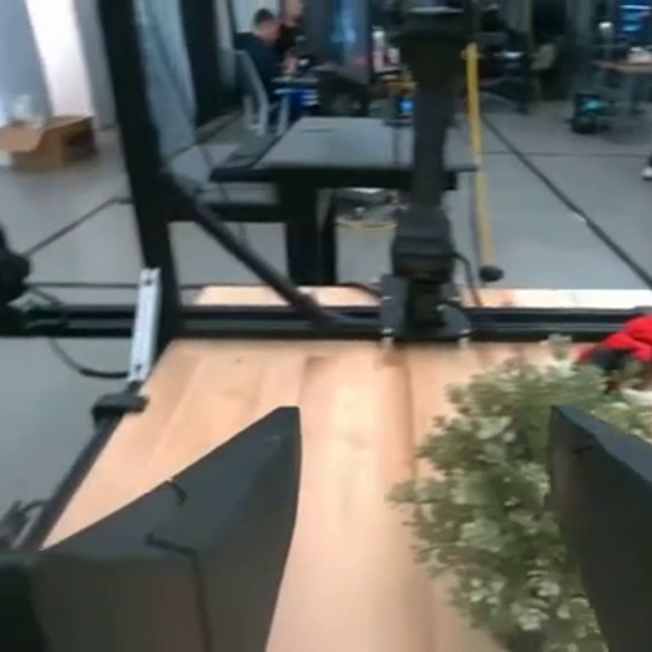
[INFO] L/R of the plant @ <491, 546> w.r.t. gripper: right
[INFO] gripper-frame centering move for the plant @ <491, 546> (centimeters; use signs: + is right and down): (5.6, 17.0)
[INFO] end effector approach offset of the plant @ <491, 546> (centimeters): 16.5
